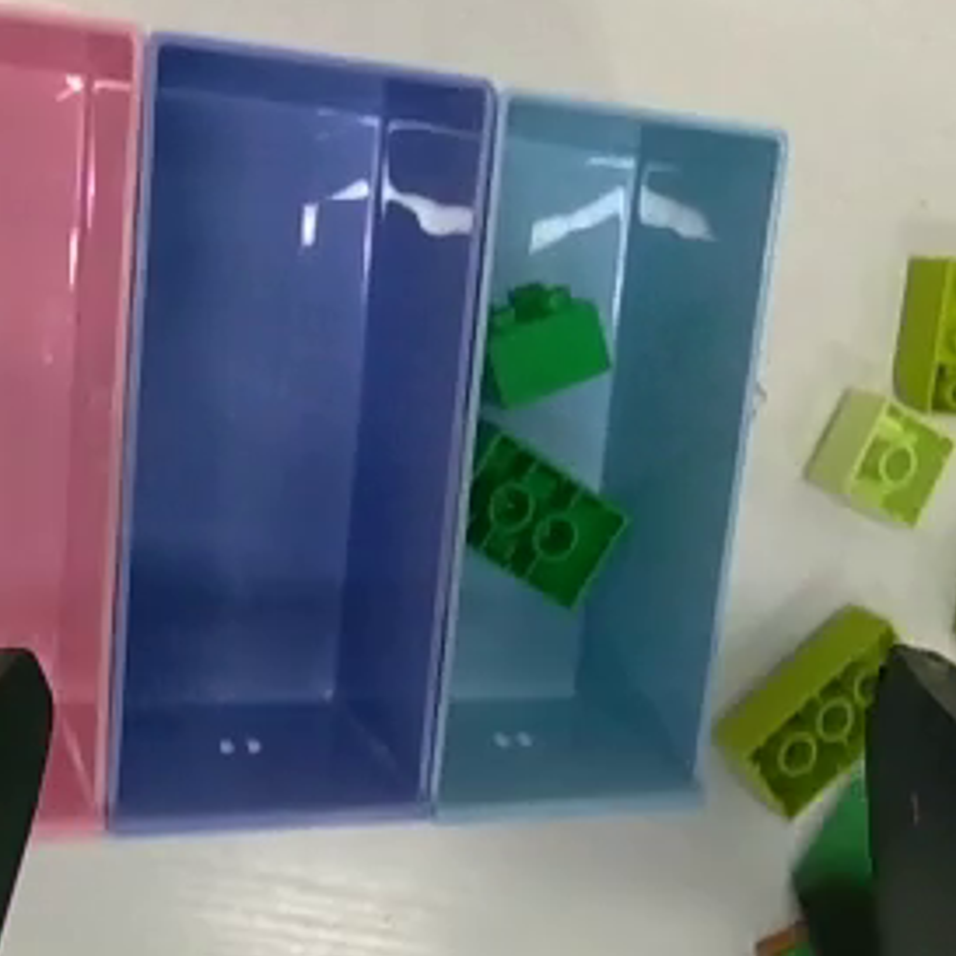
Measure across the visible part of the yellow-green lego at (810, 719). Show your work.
True span ≈ 6.3 cm
Edges: (744, 780), (890, 649)
Span in pixels = sqrt((890 - 744)^2 + (780 - 649)^2) = 196 px
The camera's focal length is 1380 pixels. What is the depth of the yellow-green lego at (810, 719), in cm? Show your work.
Distance = focal length * true span / span in pixels = 1380 * 6.3 / 196 = 44.4 cm
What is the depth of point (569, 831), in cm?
42.4
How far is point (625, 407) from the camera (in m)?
0.386
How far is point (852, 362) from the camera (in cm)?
42.6
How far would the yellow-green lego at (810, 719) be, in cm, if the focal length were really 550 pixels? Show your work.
Distance = focal length * true span / span in pixels = 550 * 6.3 / 196 = 17.7 cm
